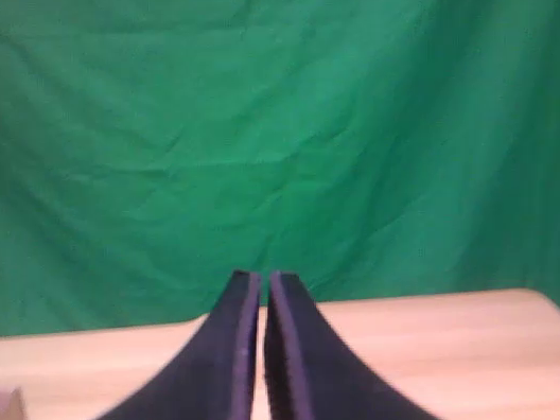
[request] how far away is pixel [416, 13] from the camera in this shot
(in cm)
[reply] 91.8 cm
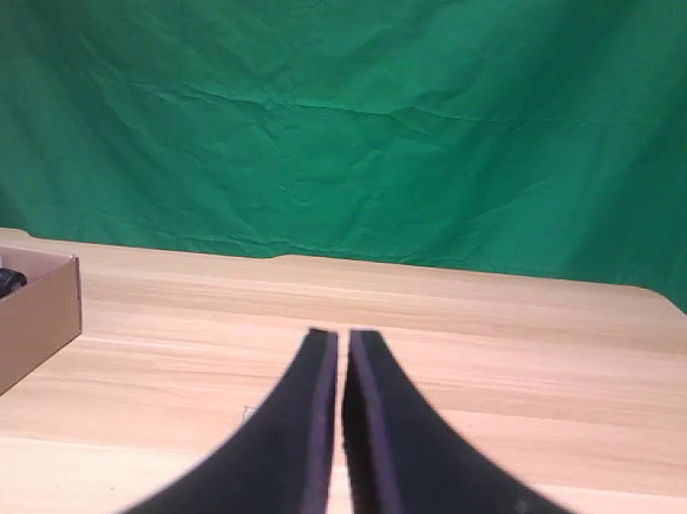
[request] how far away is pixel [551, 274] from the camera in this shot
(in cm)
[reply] 105.2 cm
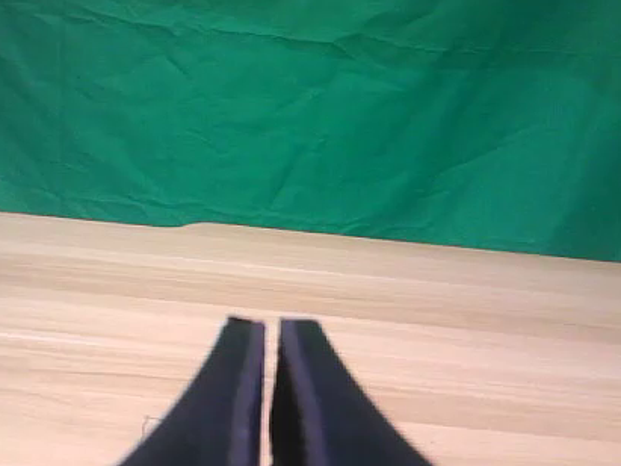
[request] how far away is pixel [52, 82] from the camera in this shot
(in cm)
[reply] 99.3 cm
